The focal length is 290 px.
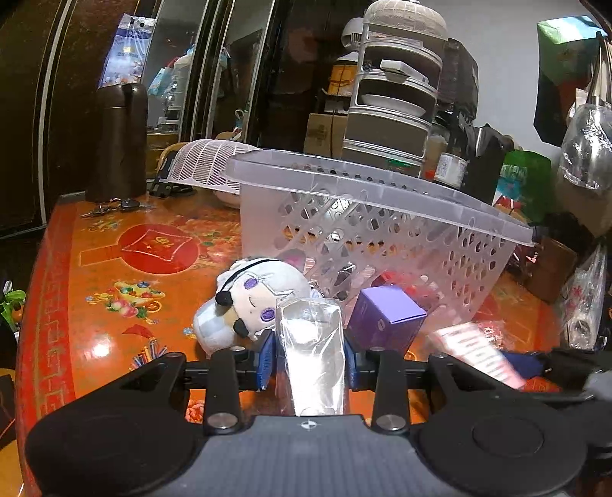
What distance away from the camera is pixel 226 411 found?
61 millimetres

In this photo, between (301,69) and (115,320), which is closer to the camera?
(115,320)

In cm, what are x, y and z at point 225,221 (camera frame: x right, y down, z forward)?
(-13.8, -4.8, 47.1)

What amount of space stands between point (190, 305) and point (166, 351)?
6.4 centimetres

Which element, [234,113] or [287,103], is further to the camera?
[234,113]

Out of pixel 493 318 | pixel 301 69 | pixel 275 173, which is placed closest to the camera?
pixel 275 173

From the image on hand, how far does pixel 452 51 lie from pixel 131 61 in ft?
4.113

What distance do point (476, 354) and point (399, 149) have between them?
24.73 inches

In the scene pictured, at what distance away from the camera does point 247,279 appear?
0.606 ft

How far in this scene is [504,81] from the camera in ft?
3.211

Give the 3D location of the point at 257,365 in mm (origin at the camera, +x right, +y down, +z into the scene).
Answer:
(-18, 44, 99)

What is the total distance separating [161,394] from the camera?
0.213 ft

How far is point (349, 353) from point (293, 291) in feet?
0.259

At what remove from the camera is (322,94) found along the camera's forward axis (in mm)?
1400

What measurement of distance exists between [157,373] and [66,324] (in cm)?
18.7

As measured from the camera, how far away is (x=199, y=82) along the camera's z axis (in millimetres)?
996

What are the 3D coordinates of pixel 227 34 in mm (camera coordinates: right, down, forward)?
(-339, -945, 951)

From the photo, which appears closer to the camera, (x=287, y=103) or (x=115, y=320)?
(x=115, y=320)

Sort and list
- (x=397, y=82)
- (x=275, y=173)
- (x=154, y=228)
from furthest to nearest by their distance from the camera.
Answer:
(x=397, y=82) > (x=154, y=228) > (x=275, y=173)

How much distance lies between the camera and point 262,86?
3.887 feet

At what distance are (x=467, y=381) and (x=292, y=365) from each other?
72 millimetres

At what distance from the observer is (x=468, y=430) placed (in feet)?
0.151

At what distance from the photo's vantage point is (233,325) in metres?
0.167
